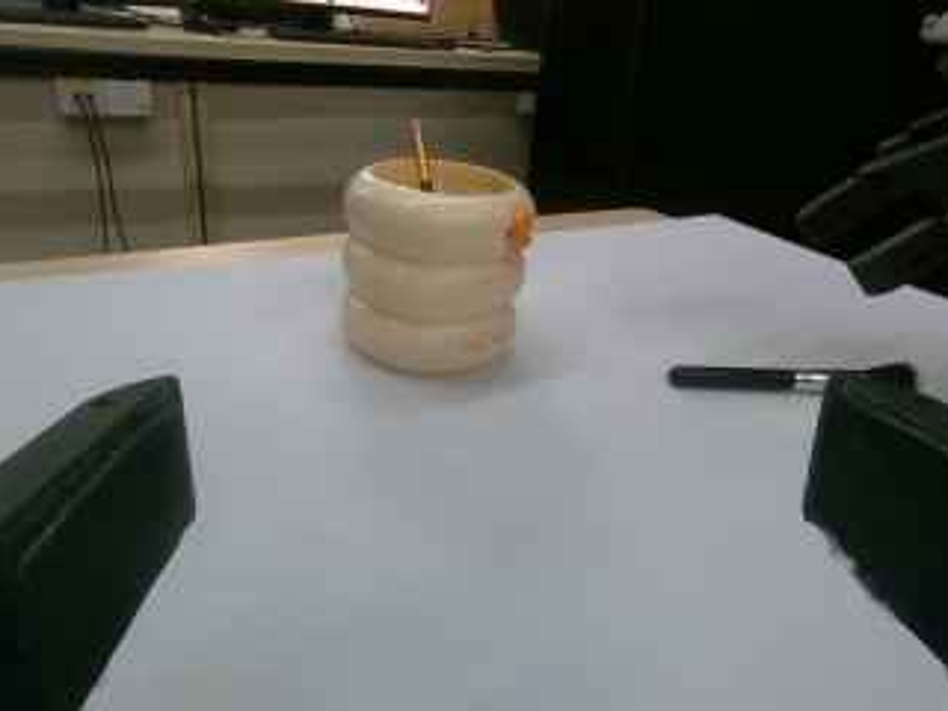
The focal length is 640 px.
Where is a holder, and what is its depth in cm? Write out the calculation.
Location: (434, 268)
Endpoints: (344, 245), (522, 277)
Size in pixels = √((522 − 344)² + (277 − 245)²) = 181 px
Real size ≈ 9.6 cm
Depth = focal length × real size ÷ size in pixels = 640 × 9.6 ÷ 181 = 33.9 cm
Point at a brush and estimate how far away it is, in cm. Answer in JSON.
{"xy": [765, 380], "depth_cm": 36.9}
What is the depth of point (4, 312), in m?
0.373
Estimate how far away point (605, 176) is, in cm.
160.6
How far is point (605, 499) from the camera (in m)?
0.276
